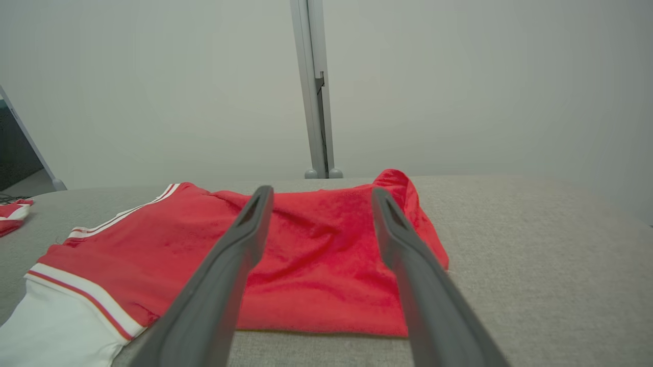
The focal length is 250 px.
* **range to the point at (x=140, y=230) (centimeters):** 26.9
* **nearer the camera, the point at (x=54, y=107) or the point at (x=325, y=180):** point at (x=325, y=180)
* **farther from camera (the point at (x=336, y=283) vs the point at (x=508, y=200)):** point at (x=508, y=200)
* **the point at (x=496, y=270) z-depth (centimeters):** 21.5
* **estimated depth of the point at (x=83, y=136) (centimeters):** 76.2
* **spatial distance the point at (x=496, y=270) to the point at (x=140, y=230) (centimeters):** 35.9
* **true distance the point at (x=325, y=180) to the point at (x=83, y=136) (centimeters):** 85.2
